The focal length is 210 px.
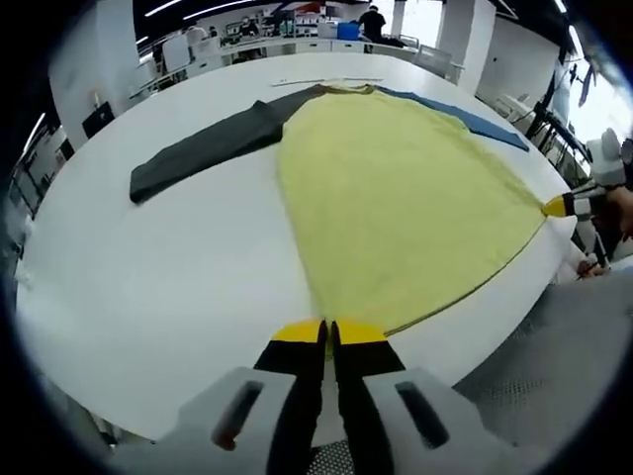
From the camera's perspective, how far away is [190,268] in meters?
0.146

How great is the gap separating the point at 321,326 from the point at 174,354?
0.392ft

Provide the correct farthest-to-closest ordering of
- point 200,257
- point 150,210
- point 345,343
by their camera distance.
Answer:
point 150,210 > point 200,257 > point 345,343

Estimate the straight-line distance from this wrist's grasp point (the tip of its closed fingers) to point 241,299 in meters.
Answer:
0.059

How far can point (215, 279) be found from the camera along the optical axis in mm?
142

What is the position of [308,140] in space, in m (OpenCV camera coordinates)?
(-0.021, -0.112, 0.235)

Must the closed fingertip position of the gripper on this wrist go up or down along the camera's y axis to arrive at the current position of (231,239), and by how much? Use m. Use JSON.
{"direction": "up", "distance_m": 0.045}

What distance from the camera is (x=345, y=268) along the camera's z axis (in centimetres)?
14.9

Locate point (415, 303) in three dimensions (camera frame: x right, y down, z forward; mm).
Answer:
(65, 51, 134)

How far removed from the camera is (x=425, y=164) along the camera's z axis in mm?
220

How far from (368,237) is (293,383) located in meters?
0.126

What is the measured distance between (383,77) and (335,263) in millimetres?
589

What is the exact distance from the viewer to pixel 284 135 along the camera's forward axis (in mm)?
243

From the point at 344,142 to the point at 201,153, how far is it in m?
0.189

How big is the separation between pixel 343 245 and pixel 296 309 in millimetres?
60

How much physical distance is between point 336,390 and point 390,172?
20.2cm

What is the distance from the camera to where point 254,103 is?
312mm

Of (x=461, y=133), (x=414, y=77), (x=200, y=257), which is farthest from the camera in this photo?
(x=414, y=77)

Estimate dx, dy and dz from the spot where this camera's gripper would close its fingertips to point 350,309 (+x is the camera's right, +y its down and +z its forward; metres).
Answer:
(0.019, 0.000, 0.007)

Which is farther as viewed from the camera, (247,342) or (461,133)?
(461,133)

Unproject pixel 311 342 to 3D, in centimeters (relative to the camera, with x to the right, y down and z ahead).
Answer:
(-0.7, 5.0, 8.6)

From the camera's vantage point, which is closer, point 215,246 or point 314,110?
point 215,246

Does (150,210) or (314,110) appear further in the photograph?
(314,110)

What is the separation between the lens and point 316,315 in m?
0.132

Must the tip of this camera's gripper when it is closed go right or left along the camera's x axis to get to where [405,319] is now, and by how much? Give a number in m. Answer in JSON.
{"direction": "right", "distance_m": 0.057}

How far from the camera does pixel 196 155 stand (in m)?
0.227

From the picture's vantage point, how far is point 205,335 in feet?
0.387
